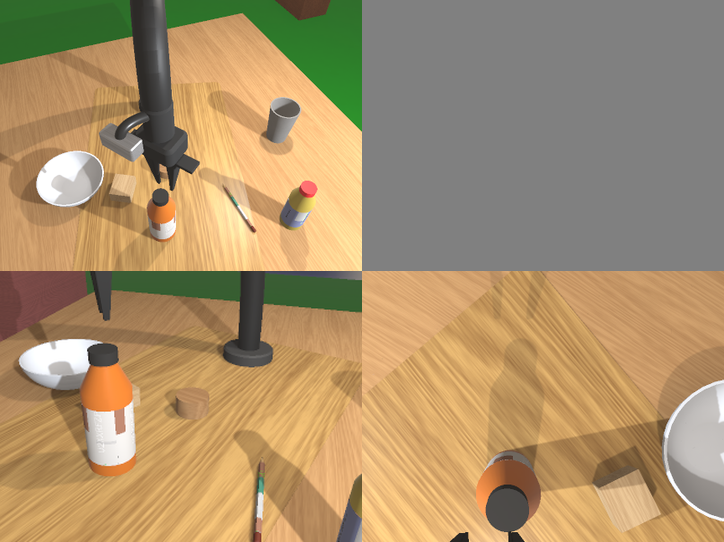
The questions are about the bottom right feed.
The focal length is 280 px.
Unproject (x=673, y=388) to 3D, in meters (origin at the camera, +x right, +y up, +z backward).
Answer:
(0.149, 0.020, -0.354)

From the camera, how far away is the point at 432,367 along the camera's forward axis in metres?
0.32

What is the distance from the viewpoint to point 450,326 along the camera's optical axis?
329mm

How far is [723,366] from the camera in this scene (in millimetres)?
362

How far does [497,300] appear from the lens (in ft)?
1.11

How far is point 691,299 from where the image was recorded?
0.36 metres

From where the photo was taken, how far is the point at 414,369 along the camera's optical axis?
32.2 cm

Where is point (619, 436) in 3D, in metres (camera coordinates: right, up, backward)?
(0.087, -0.036, -0.344)

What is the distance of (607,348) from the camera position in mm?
349

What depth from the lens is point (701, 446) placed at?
13.74 inches

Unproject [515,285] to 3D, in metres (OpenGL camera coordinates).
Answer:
(-0.034, 0.143, -0.340)

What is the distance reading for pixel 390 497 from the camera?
310 millimetres
